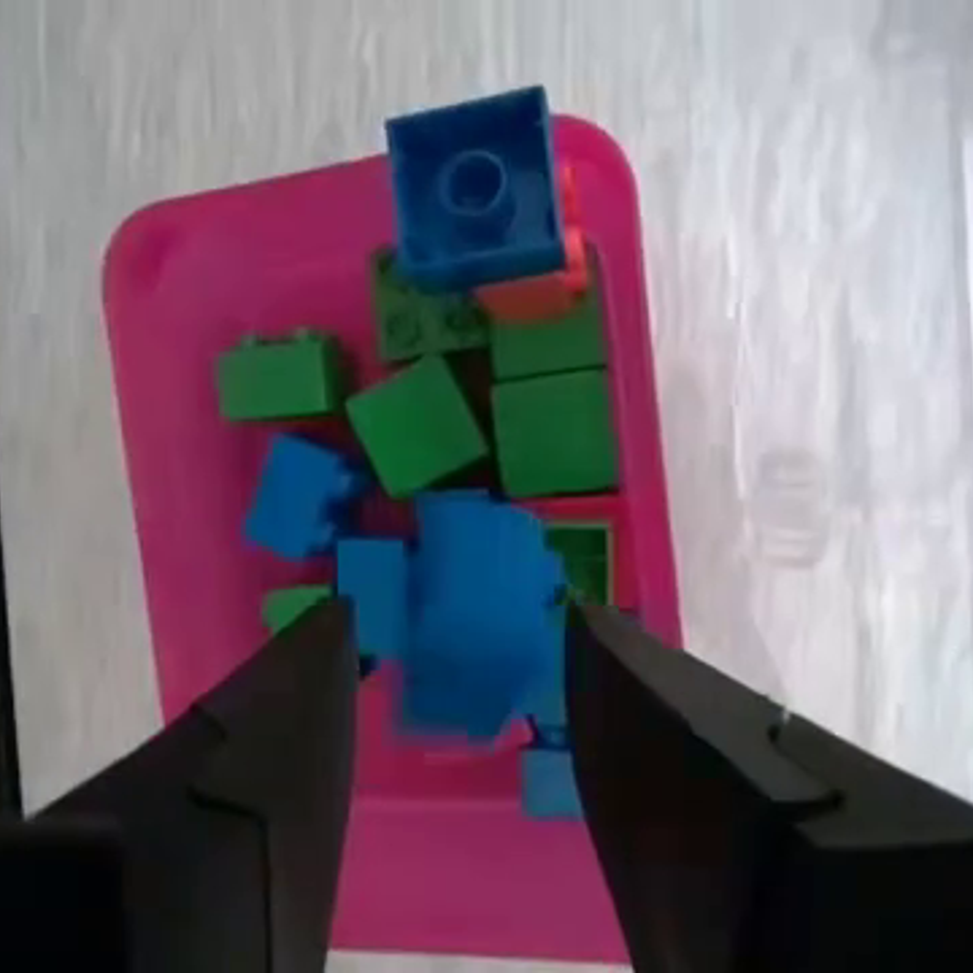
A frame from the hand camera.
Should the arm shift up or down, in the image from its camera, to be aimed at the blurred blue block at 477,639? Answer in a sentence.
The gripper should go down.

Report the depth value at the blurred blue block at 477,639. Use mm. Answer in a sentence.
It's about 213 mm away.

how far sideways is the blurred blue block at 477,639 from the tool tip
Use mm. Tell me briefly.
Roughly 13 mm to the right.

